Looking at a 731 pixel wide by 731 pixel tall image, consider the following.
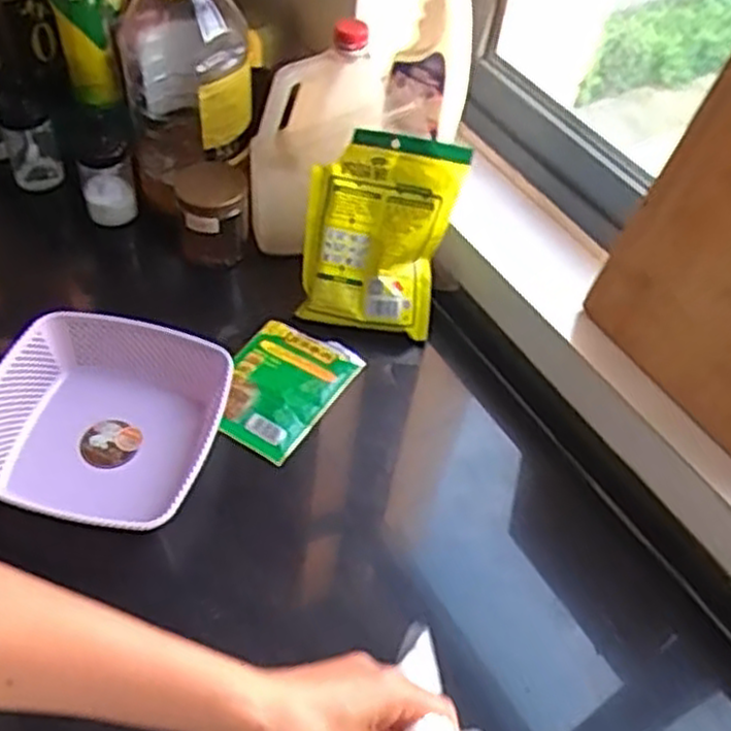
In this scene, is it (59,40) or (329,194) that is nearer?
(329,194)

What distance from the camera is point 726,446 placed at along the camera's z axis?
2.397 ft

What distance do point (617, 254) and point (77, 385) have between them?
564 millimetres

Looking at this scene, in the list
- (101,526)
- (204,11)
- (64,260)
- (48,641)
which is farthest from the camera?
(64,260)

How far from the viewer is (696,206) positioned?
0.696 meters

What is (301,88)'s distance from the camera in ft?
2.780

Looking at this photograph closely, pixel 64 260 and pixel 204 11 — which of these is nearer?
pixel 204 11

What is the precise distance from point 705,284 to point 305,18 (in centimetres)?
57.0

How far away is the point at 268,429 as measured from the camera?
810 millimetres

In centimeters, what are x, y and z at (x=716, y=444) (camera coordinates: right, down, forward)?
(31.5, 7.3, 74.3)

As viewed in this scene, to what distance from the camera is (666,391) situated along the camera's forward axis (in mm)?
760

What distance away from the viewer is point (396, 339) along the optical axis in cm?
89.4

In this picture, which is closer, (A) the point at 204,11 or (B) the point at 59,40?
(A) the point at 204,11

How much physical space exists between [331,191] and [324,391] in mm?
219

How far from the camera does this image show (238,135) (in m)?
0.953

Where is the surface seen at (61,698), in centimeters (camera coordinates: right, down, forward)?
(-15.6, 17.1, 38.6)

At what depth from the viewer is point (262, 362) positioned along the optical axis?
87.3 cm

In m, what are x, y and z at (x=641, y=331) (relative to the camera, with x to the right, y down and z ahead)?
(0.255, -0.031, 0.765)

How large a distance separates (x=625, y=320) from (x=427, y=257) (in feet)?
0.755

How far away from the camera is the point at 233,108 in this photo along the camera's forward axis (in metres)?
0.929

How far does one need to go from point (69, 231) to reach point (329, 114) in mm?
413

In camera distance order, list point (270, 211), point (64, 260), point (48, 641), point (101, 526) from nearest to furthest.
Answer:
point (48, 641) → point (101, 526) → point (270, 211) → point (64, 260)

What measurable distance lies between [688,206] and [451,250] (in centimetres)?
26.4
